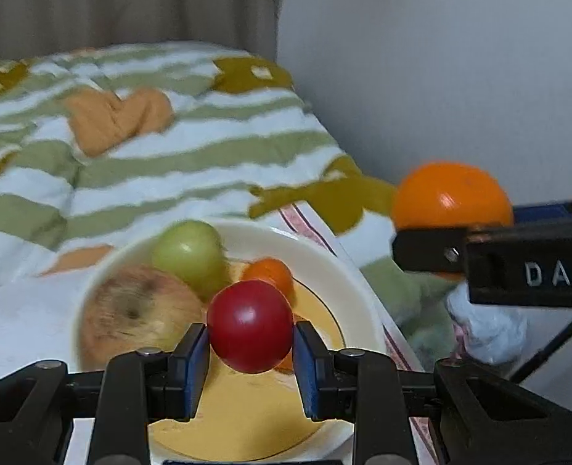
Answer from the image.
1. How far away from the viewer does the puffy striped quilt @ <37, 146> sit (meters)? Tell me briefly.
Around 0.676 meters.
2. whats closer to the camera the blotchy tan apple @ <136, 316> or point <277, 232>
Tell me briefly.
Looks like the blotchy tan apple @ <136, 316>.
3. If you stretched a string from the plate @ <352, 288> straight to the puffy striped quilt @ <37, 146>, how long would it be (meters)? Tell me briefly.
The distance is about 0.604 meters.
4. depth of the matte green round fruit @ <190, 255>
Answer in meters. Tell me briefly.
Somewhere near 0.303 meters.
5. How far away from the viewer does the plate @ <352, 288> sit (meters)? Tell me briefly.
I'd say 0.324 meters.
